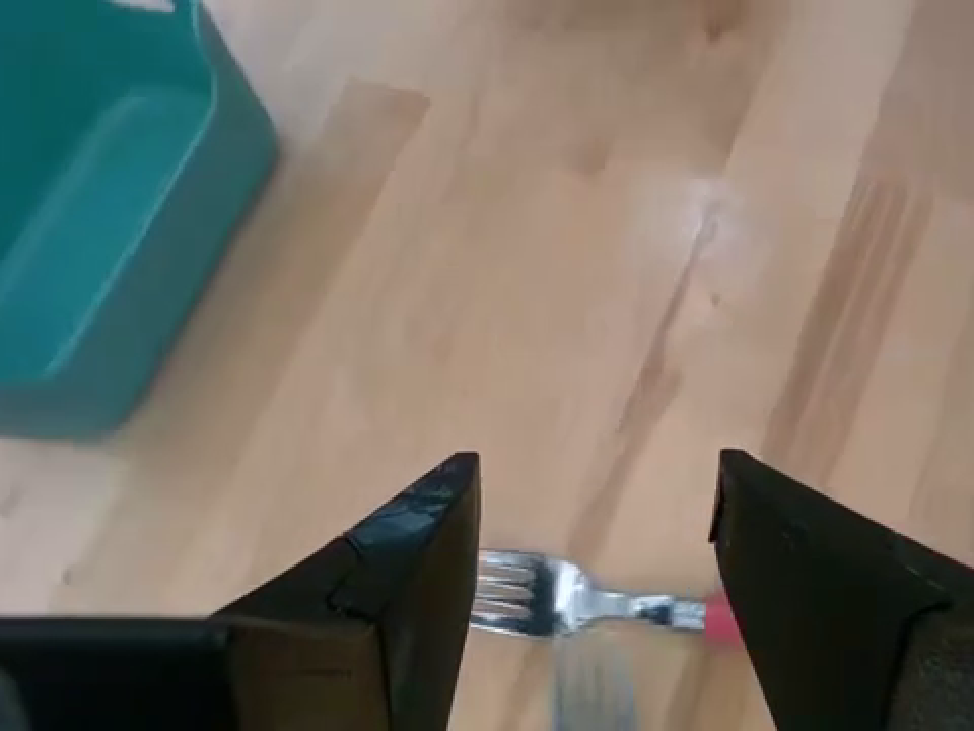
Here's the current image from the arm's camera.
| planar fingertip move to the fork at (540, 600) | Left by 0 inches, down by 3 inches |
| end effector to the fork at (540, 600) axial | 3 inches |
